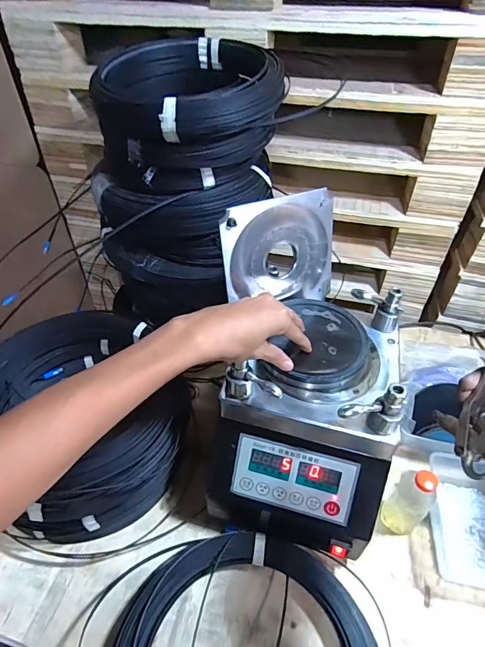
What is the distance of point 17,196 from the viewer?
4.145ft

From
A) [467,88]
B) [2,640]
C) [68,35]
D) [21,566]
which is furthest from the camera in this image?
[68,35]

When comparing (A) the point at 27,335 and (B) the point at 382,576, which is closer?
(B) the point at 382,576

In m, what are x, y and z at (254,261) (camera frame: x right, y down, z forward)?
(0.017, -0.085, 0.526)

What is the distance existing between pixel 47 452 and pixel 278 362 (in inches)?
10.06

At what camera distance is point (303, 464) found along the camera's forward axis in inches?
19.28

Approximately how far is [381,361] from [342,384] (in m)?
0.080

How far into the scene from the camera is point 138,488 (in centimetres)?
54.7

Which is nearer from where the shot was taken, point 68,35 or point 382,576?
point 382,576

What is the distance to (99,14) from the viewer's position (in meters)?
0.754

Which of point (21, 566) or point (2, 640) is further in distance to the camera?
point (21, 566)

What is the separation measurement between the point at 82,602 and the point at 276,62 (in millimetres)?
848

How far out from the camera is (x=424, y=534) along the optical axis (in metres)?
0.587

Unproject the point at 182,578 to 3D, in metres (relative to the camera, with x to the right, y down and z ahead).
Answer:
(-0.077, 0.329, 0.497)

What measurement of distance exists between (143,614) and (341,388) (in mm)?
361

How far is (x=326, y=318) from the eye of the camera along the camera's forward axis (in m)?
0.540

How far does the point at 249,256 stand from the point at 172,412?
240 millimetres

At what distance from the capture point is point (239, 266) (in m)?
0.518

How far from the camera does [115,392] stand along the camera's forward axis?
1.090 ft

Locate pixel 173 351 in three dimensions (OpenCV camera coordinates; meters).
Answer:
(-0.064, 0.026, 0.357)

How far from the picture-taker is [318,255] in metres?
0.569

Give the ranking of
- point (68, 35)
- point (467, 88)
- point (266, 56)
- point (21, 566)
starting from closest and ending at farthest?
point (21, 566), point (266, 56), point (467, 88), point (68, 35)

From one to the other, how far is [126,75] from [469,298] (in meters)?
0.882
